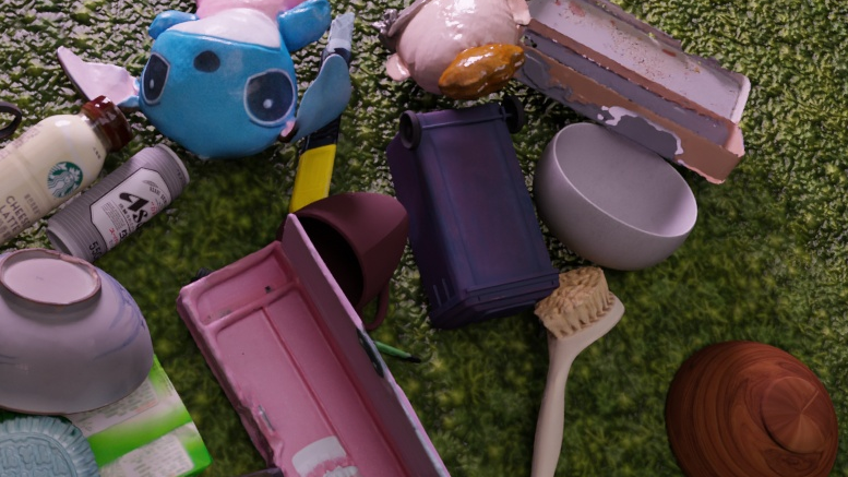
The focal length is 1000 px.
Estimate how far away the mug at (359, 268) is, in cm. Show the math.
Opposite edges: (310, 203), (383, 320)
Physical span across the line of sight ≈ 10.5 cm
Span in the image = √((383 − 310)² + (320 − 203)²) = 138 px
Distance from the camera = focal length × physical span / span in the image = 1000 × 10.5 / 138 = 76.1 cm
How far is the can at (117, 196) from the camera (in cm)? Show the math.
Opposite edges: (57, 249), (181, 160)
Physical span across the line of sight ≈ 11.2 cm
Span in the image = √((181 − 57)² + (249 − 160)²) = 153 px
Distance from the camera = focal length × physical span / span in the image = 1000 × 11.2 / 153 = 73.2 cm
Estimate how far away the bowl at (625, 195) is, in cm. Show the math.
Opposite edges: (538, 161), (686, 239)
Physical span across the line of sight ≈ 13.6 cm
Span in the image = √((686 − 538)² + (239 − 161)²) = 167 px
Distance from the camera = focal length × physical span / span in the image = 1000 × 13.6 / 167 = 81.4 cm
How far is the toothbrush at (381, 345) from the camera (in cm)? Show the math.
Opposite edges: (195, 273), (422, 360)
Physical span across the line of sight ≈ 18.5 cm
Span in the image = √((422 − 195)² + (360 − 273)²) = 243 px
Distance from the camera = focal length × physical span / span in the image = 1000 × 18.5 / 243 = 76.1 cm
